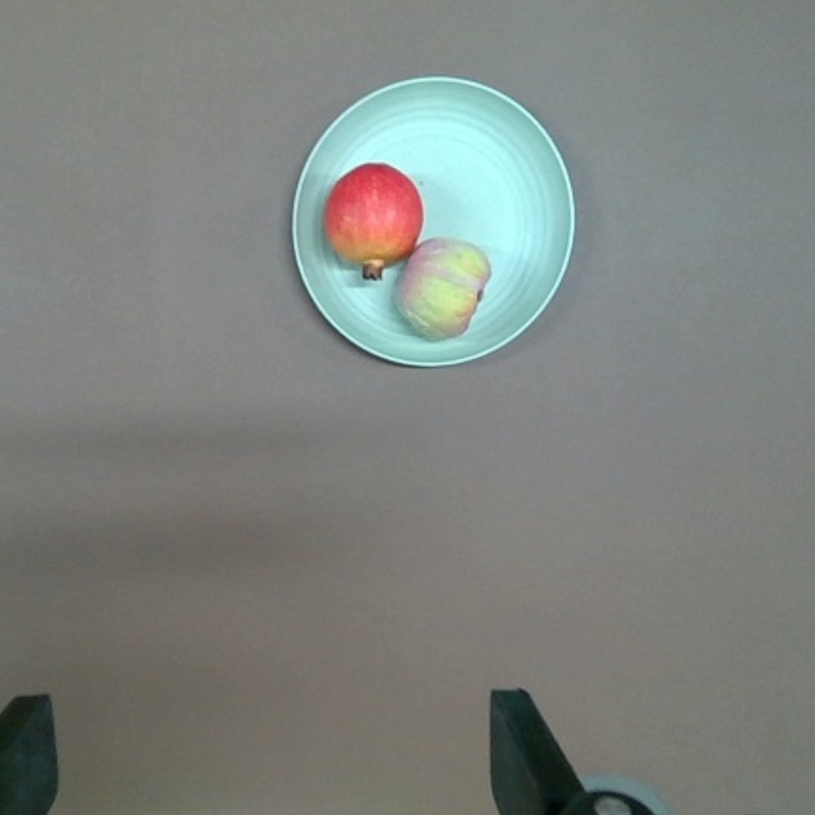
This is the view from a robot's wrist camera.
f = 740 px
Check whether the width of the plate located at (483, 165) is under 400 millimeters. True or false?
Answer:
True.
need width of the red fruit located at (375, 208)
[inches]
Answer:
2.9 inches.
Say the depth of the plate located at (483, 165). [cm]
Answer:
60.0 centimeters.
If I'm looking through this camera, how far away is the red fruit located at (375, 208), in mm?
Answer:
545 millimeters.
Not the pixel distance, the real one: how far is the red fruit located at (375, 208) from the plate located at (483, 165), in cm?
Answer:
12.1 centimeters.
